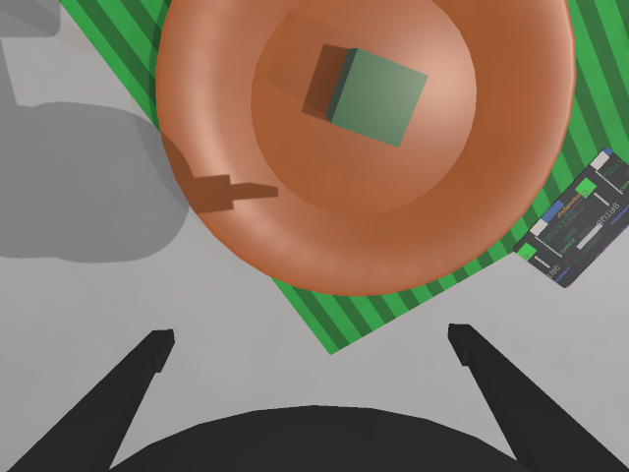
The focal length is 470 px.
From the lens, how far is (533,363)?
1.160ft

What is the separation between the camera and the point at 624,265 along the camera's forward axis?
1.072ft

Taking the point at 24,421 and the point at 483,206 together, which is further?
the point at 24,421

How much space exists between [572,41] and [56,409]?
0.415m

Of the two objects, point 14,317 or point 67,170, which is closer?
point 67,170

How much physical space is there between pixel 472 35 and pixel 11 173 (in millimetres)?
282

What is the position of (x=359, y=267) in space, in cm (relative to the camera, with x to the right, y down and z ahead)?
(2.9, 2.0, 29.9)

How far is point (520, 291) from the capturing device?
1.083 ft

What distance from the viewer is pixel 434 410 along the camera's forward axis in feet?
1.198

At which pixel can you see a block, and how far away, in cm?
[374,96], 23.5 cm

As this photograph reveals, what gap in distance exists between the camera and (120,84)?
26.6cm

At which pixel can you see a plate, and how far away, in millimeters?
(345,183), 290 millimeters

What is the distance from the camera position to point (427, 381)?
1.163ft

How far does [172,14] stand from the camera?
0.236 m

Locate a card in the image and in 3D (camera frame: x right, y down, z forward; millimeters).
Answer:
(580, 221), at (177, -10, 311)

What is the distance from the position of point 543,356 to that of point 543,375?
1.8 cm

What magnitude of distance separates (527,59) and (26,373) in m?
0.386

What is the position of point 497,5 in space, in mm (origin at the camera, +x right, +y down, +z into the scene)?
(99, -124, 251)

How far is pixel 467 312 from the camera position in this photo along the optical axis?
13.15 inches

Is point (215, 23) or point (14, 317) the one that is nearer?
point (215, 23)
